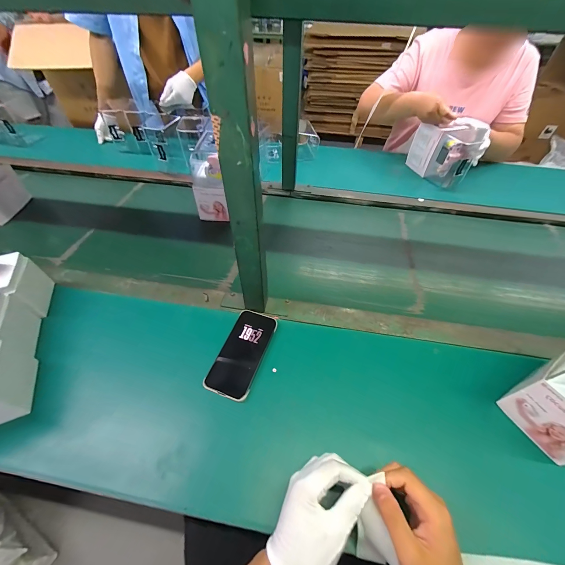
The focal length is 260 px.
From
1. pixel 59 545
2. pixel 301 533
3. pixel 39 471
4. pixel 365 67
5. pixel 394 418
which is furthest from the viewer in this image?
pixel 365 67

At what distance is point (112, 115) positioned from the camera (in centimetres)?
101.6

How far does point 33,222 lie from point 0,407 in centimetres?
59.9

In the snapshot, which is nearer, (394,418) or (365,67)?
(394,418)

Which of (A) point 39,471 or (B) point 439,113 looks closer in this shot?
(A) point 39,471

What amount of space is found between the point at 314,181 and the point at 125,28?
0.770 meters

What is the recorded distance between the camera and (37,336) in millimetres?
504

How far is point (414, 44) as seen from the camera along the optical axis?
870 millimetres

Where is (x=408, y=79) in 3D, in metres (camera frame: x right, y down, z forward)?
(0.435, -0.701, 0.912)

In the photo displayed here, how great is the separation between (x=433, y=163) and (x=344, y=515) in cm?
94.9

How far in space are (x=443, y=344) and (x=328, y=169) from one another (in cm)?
69.9

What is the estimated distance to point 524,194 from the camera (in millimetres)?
1065

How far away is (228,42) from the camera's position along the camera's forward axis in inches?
8.80

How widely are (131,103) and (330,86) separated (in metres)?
2.002

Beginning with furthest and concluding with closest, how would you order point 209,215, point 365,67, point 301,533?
1. point 365,67
2. point 209,215
3. point 301,533

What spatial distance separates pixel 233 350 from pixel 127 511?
1.007 m

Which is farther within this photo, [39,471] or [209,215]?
[209,215]

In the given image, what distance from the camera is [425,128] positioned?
83.7cm

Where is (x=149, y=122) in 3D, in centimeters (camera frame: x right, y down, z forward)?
(-49.8, -59.8, 98.6)

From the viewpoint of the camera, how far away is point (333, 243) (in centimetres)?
77.5

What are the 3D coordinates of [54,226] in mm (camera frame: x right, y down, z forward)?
(-703, -175, 817)

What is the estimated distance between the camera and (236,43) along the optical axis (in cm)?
22.3

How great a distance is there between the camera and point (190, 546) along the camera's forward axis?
1.404 ft
